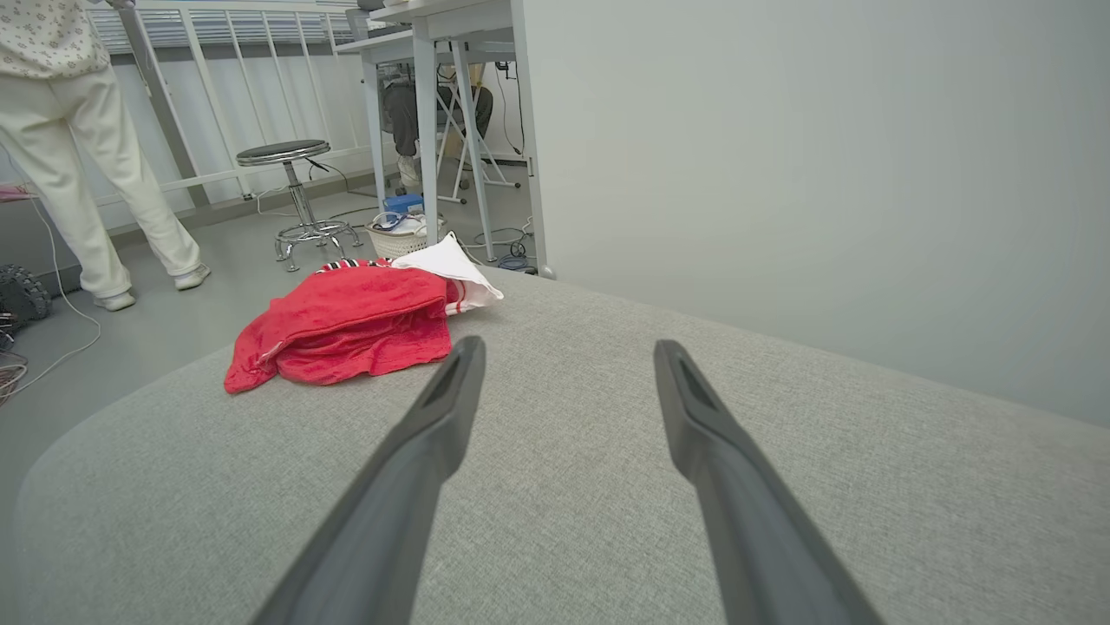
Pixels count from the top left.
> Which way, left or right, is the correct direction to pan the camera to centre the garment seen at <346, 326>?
Left
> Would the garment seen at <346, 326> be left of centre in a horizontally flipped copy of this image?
No
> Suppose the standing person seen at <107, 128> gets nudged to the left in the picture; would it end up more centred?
No
